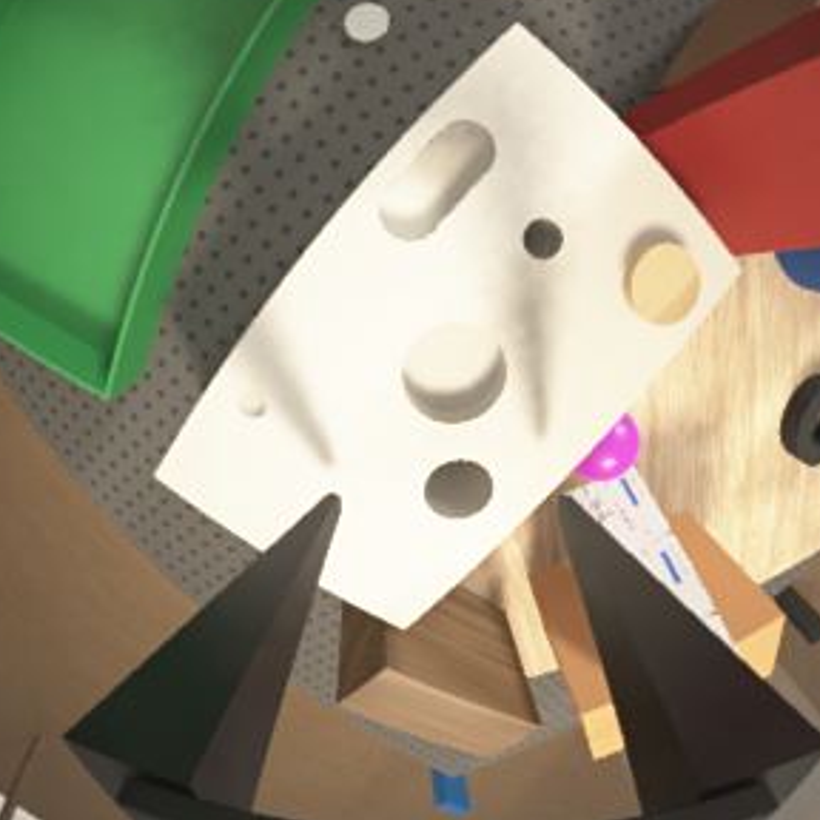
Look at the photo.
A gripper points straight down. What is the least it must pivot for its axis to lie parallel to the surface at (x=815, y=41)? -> 1 degree
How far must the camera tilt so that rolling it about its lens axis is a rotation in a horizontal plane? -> 22 degrees
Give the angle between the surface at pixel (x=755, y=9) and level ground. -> 90 degrees
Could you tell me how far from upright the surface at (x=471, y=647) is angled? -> 0 degrees
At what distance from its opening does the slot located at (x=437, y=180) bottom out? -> 0.01 metres
